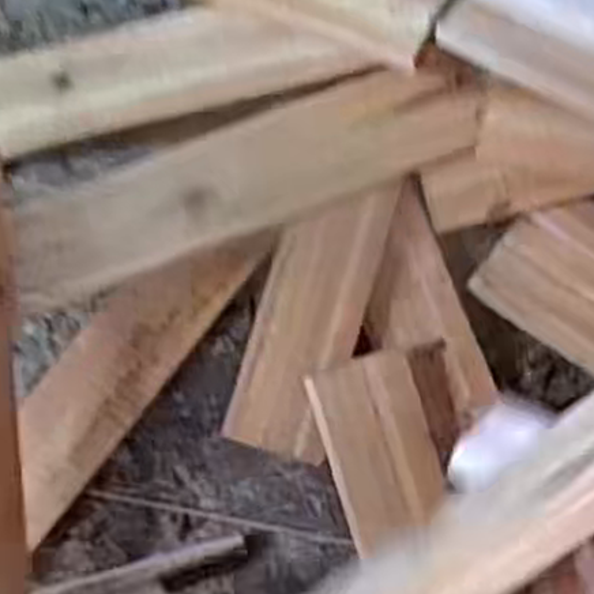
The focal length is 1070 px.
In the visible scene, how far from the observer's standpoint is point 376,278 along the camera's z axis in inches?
26.22

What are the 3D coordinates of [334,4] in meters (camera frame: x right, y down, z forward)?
(0.023, -0.174, 0.634)

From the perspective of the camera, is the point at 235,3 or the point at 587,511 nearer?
the point at 587,511

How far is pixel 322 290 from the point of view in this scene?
2.141ft

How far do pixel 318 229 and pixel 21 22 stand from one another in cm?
25.5

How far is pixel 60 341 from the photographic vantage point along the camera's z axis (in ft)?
2.320

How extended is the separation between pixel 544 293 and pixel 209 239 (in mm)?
217

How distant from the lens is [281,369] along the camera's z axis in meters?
0.645

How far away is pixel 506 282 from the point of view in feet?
2.240

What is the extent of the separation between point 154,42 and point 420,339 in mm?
249

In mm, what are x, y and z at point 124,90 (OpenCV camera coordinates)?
(-110, -132, 687)

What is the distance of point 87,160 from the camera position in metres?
0.715

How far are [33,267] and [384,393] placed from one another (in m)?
0.217

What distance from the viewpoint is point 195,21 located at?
0.665 meters

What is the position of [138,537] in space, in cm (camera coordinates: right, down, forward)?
(-10.1, 15.4, 69.0)

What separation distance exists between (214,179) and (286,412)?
0.479 feet

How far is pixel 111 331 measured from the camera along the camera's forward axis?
67.8cm

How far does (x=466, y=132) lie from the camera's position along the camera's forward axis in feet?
2.086

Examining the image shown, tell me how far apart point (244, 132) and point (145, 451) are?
213 mm

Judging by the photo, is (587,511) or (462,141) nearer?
(587,511)
